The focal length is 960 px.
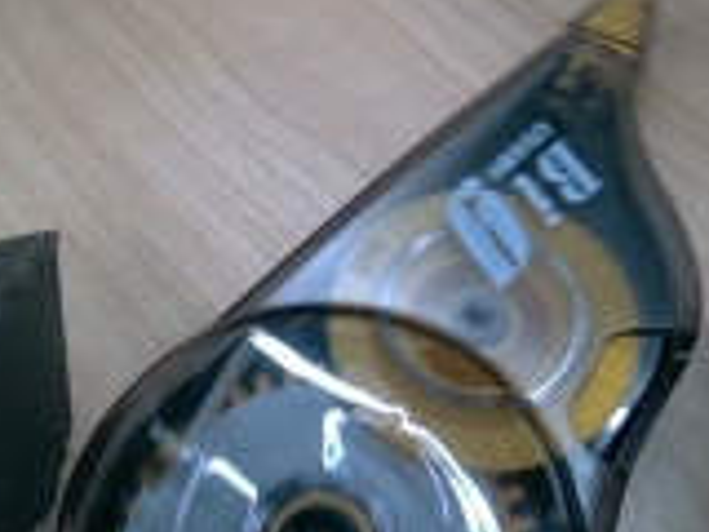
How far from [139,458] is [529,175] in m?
0.050

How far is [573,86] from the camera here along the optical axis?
109 millimetres

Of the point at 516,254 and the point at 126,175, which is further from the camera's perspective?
the point at 126,175

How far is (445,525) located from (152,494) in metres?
0.027

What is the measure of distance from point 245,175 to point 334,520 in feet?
0.170

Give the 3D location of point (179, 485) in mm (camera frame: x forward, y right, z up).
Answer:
(88, -16, -20)

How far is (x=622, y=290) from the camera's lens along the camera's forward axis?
98mm

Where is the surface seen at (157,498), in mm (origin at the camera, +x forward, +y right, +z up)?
(88, -18, -21)

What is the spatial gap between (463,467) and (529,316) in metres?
0.017

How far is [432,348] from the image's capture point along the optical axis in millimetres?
93

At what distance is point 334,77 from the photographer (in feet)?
0.422

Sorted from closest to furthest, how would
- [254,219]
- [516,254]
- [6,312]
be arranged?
1. [6,312]
2. [516,254]
3. [254,219]

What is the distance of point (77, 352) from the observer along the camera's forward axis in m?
0.112

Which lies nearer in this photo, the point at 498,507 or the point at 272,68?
the point at 498,507

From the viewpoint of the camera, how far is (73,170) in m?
0.124

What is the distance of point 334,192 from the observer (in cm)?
12.0

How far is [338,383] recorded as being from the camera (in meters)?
0.091

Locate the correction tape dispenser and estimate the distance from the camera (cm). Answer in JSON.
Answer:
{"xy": [396, 476], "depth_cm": 8.7}
